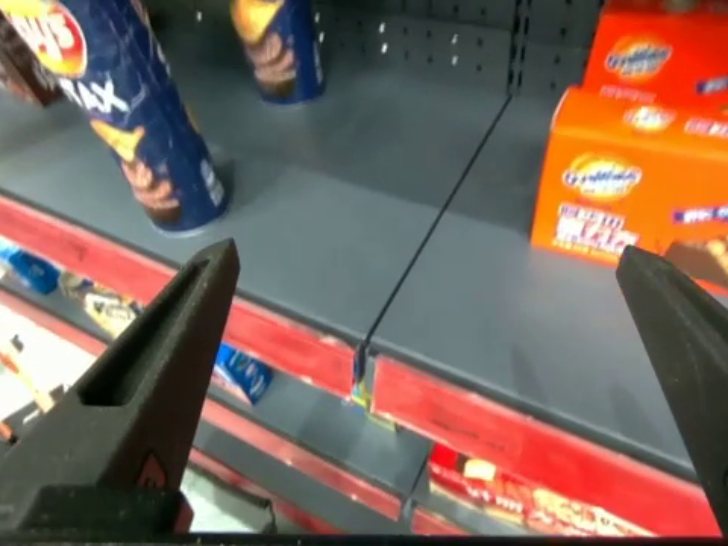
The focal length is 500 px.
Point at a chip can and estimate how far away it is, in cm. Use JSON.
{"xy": [90, 40], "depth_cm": 26.2}
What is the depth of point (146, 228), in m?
0.385
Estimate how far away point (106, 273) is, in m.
0.398
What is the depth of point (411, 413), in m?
0.310
